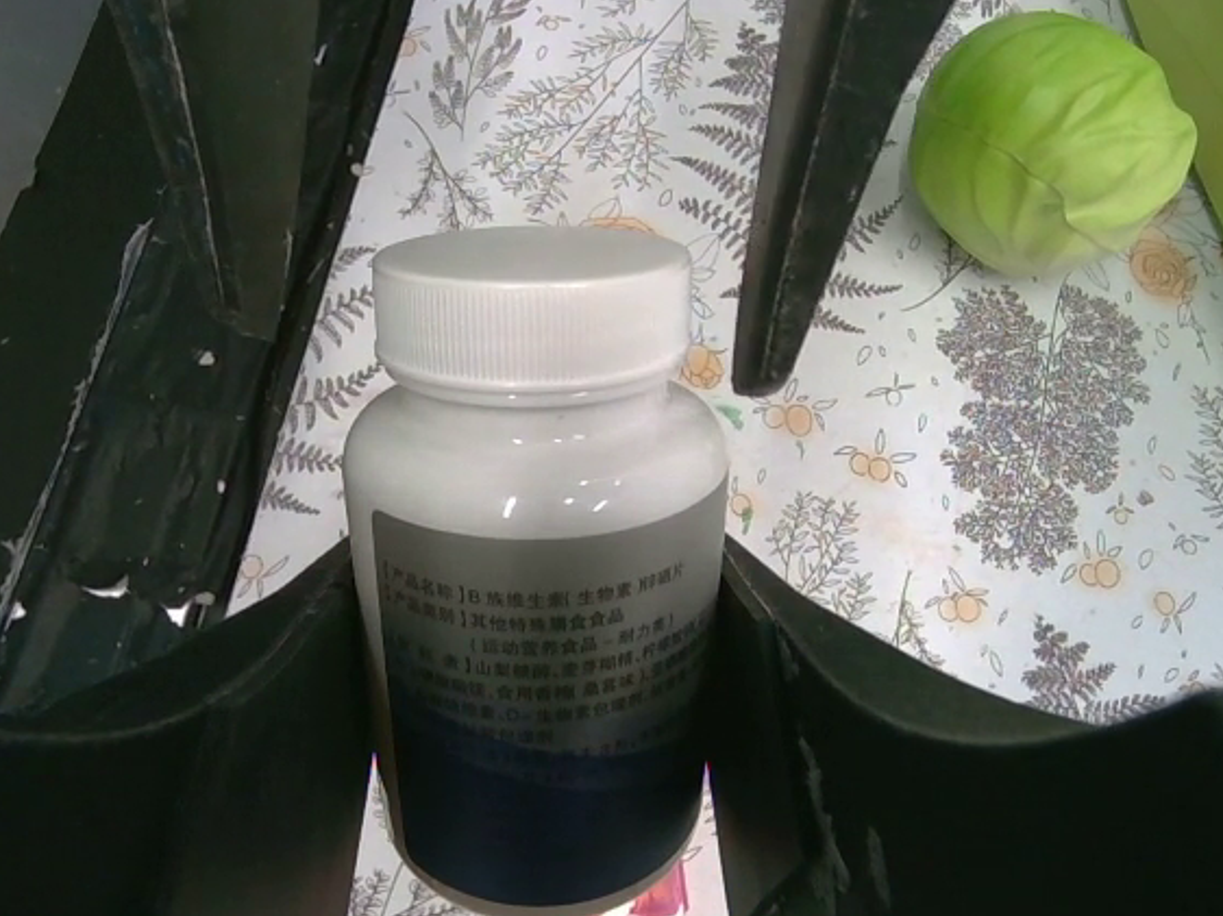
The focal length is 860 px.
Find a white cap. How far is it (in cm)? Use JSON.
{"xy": [499, 307], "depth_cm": 8.8}
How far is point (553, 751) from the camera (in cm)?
10.2
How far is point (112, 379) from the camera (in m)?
0.33
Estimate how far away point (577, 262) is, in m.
0.10
